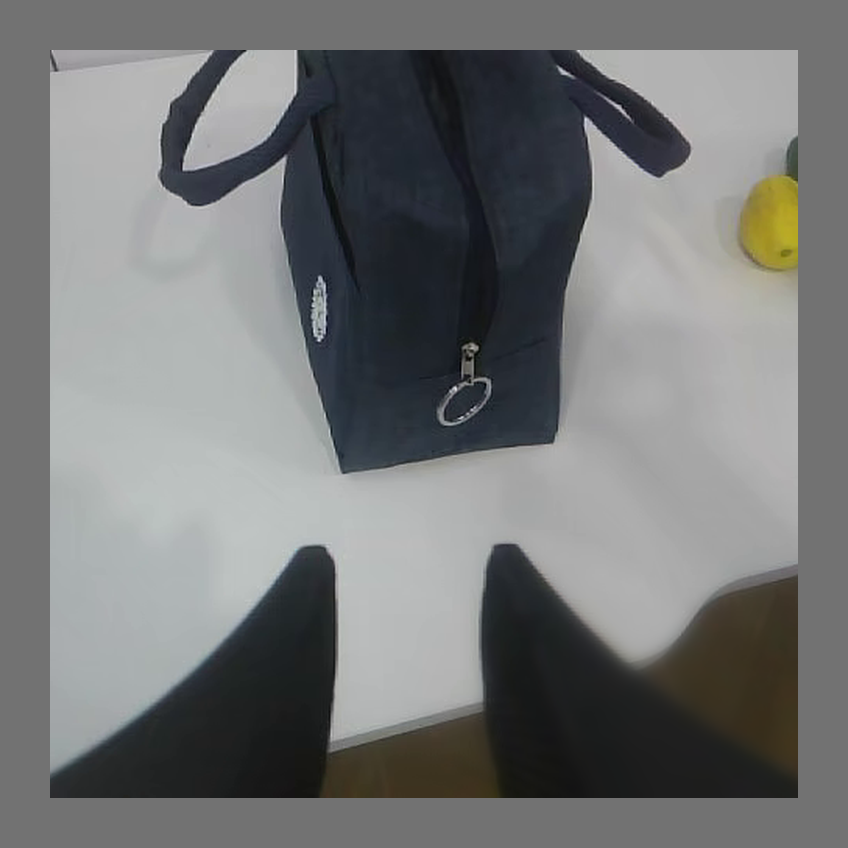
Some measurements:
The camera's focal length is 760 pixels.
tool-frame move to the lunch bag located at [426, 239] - 0.8 centimeters right, then 2.7 centimeters up, then 20.2 centimeters forward.
